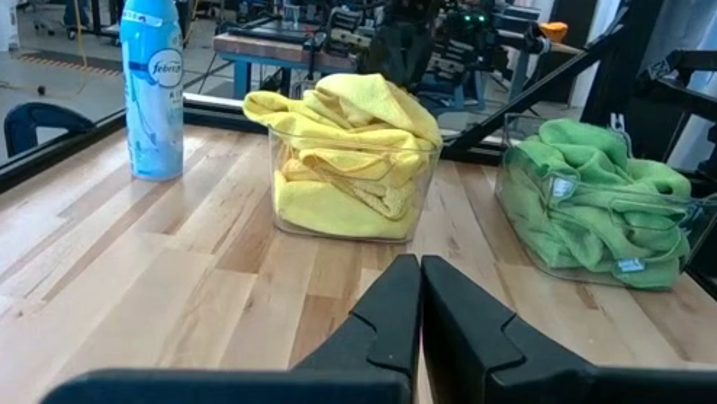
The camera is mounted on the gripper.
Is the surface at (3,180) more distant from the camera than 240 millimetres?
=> Yes
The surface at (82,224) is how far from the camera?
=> ~446 millimetres
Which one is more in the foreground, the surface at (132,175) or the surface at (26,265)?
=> The surface at (26,265)
